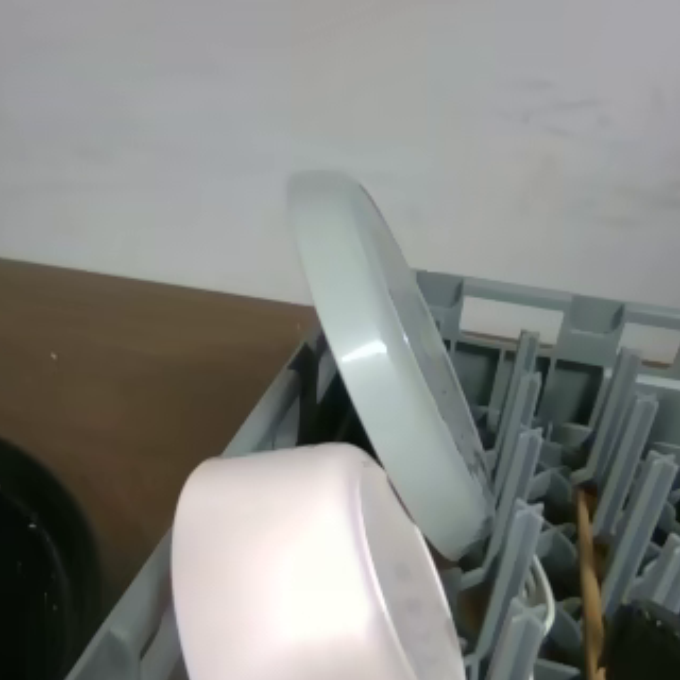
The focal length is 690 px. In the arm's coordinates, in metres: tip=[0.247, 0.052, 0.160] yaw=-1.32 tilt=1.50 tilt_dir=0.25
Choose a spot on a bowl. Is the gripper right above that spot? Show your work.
Bowl: at (313, 619)
Going straight down, the gripper lands: below the picture
Gap right in the picture ≈ 0.010 m
Gap up in the picture ≈ 0.058 m
Picture right, in the arm's axes = (cos(yaw), sin(yaw)) = (cos(-1.32), sin(-1.32)) = (0.248, -0.969)
Picture up, in the arm's axes = (-sin(yaw), cos(yaw)) = (0.969, 0.248)
Move = gap right × picture right + gap up × picture up = 0.010 × (0.248, -0.969) + 0.058 × (0.969, 0.248) = (0.059, 0.005) m
Target = tip + move = (0.247, 0.052) + (0.059, 0.005) = (0.306, 0.057) m
Length of the move = √(0.059² + 0.005²) = 0.059 m
Lined up (within 0.02 m)? 0.059 ≥ 0.02, so no
